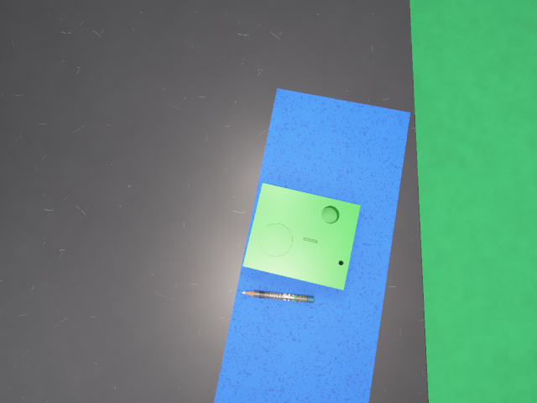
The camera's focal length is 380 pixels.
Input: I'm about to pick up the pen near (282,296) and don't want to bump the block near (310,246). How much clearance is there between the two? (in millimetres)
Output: 20mm
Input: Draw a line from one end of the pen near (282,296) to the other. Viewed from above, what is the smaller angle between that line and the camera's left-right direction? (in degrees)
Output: 6 deg
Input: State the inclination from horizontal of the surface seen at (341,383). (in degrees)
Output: 0 deg
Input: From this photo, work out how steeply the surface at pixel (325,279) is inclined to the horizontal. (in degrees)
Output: 0 deg
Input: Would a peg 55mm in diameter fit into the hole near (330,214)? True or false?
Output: false
